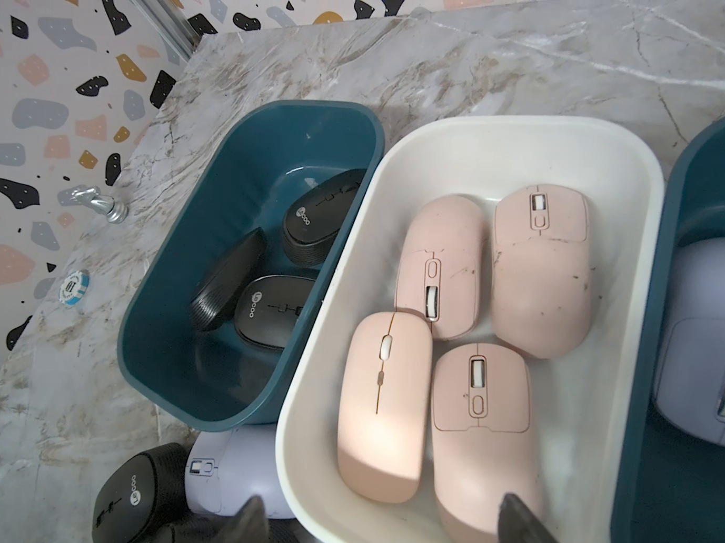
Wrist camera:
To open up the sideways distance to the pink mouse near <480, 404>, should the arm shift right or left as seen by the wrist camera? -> left
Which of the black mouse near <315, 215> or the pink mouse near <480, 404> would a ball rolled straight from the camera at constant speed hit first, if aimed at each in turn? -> the pink mouse
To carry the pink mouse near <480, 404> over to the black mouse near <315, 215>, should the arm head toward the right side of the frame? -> no
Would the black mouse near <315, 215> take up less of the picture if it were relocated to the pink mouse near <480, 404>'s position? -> no
